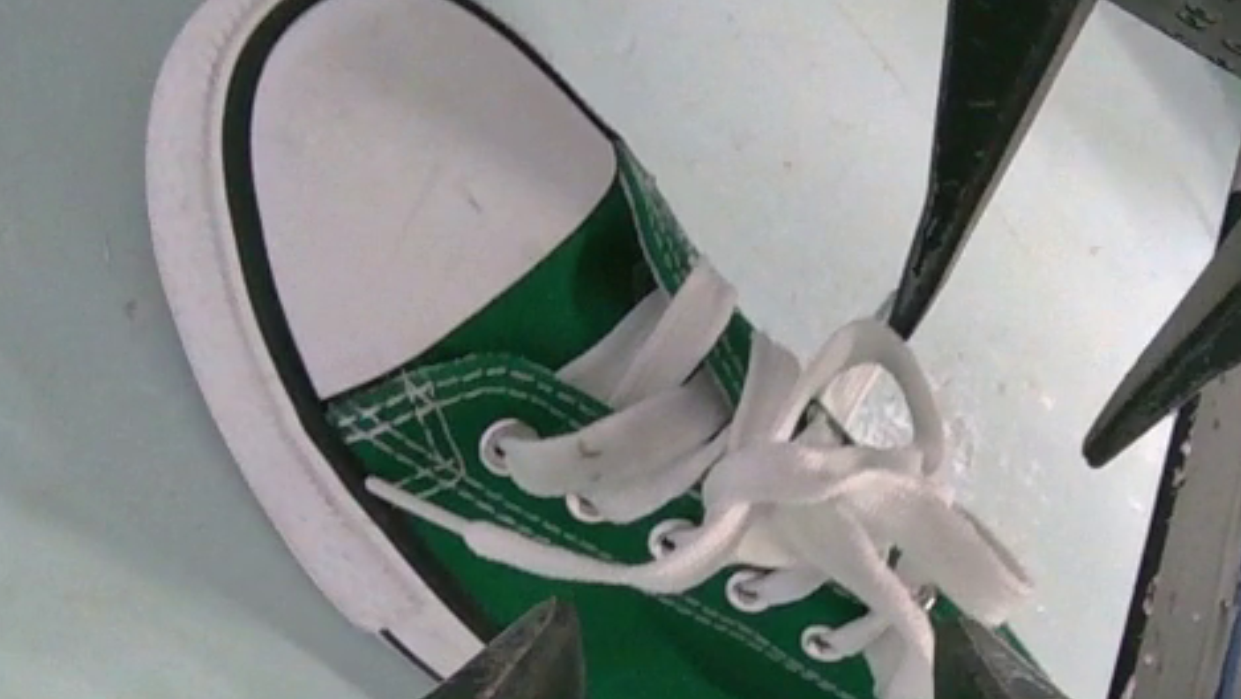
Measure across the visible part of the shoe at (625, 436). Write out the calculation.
Real span ≈ 8.2 cm
Edges: (437, 674), (734, 301)
Span in pixels = √((734 - 437)² + (674 - 301)²) = 477 px
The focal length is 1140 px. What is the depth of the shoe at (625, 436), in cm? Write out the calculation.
Depth = focal length × real span / span in pixels = 1140 × 8.2 / 477 = 19.6 cm
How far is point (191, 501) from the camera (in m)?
0.185
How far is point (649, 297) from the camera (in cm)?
19.9
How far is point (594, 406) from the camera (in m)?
0.185
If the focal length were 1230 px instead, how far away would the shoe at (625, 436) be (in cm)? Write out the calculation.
Depth = focal length × real span / span in pixels = 1230 × 8.2 / 477 = 21.1 cm
